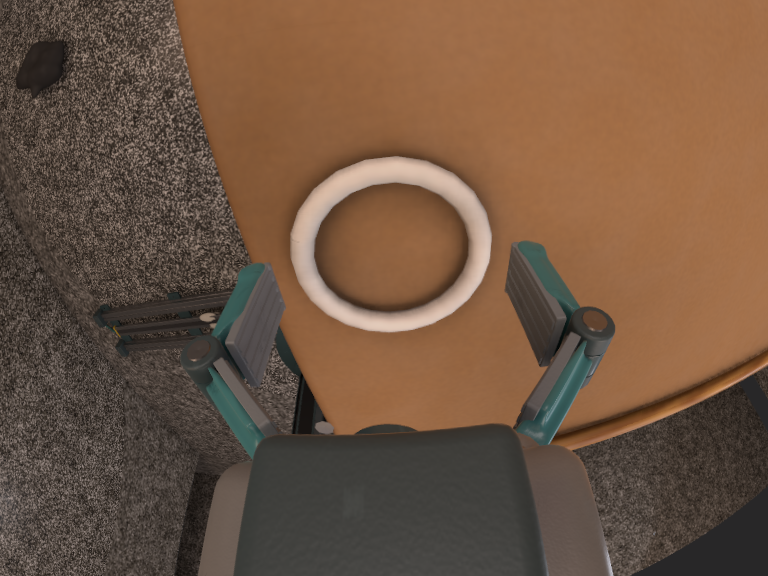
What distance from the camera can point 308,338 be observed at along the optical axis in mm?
211

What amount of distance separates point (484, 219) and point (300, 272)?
0.304ft

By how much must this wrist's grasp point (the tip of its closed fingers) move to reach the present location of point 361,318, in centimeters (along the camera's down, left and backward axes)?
(2.2, 1.6, -5.2)

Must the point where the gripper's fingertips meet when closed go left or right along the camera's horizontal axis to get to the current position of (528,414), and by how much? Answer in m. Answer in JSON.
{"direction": "right", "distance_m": 0.032}

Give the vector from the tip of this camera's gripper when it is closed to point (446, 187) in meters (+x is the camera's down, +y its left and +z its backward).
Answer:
(-0.038, -0.024, -0.004)

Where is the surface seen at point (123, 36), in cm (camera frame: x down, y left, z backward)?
(-71.9, 74.5, -57.8)

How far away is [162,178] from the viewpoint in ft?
2.88

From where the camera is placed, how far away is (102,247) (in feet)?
3.29

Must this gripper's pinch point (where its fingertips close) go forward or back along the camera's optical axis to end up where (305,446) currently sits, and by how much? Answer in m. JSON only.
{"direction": "back", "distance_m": 0.101}

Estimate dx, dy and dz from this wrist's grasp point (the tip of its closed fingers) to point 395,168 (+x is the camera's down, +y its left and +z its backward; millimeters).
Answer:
(-44, -1, 1)

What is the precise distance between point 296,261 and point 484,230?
0.09 meters

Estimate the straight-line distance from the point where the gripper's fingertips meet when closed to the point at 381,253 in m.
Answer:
0.04

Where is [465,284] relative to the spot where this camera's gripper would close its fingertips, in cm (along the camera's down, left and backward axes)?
(0.3, -3.9, -3.9)

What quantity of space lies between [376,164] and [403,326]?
0.09 metres

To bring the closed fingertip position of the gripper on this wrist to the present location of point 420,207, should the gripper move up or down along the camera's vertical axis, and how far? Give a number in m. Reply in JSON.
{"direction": "up", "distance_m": 0.033}

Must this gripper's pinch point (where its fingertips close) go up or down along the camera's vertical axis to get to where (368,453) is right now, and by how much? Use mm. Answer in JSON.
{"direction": "down", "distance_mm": 23}

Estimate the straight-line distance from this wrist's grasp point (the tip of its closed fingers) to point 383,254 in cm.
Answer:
4.1

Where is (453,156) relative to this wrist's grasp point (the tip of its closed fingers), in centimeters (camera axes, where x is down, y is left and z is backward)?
(-5.4, -2.8, -0.7)

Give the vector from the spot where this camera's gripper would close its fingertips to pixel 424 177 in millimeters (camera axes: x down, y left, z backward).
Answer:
(-41, -14, -1)

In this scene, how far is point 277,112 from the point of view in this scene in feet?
0.42
